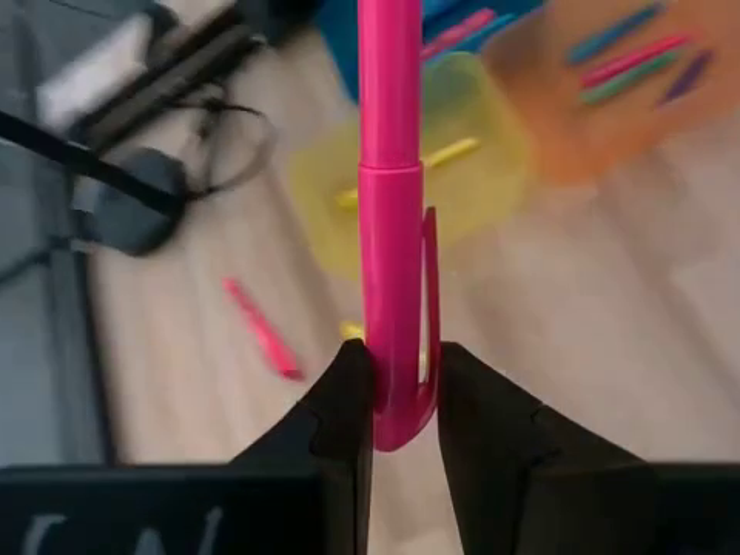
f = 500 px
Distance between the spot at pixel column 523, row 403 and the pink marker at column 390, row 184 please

0.04 meters

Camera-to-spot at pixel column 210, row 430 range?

0.48 meters

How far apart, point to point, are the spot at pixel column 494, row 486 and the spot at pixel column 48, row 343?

2.16 meters

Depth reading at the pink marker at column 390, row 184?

0.08 meters

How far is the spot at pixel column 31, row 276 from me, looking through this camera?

1.97 meters

